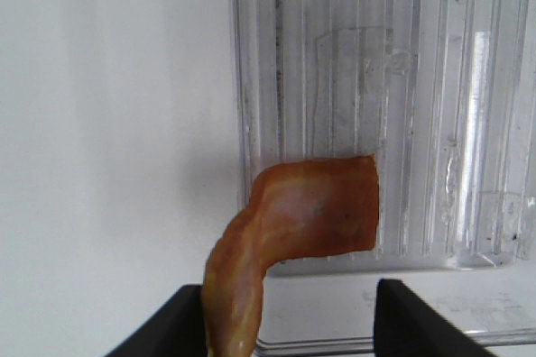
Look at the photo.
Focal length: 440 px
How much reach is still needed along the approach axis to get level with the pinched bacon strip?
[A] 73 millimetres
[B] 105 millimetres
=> [A] 73 millimetres
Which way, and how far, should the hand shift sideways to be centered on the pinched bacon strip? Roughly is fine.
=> right by 12 millimetres
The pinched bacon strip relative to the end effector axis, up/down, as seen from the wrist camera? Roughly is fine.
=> up by 1 millimetre
